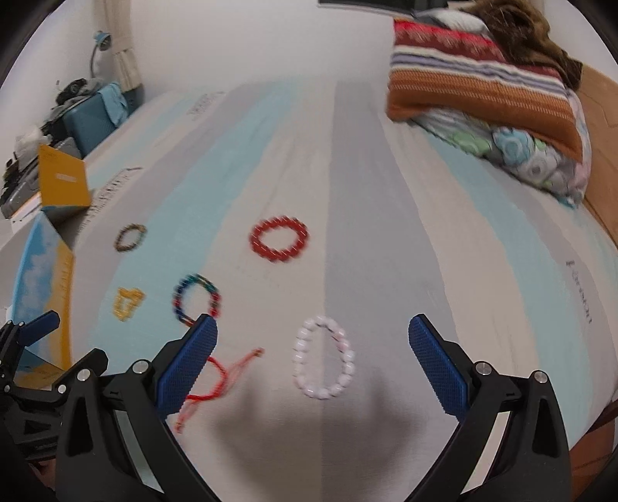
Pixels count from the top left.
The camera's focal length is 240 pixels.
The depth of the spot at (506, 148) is forty-six centimetres.
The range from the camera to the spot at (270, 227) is thirty-two centimetres.
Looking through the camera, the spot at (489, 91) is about forty-one centimetres away.
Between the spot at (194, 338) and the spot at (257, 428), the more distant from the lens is the spot at (257, 428).
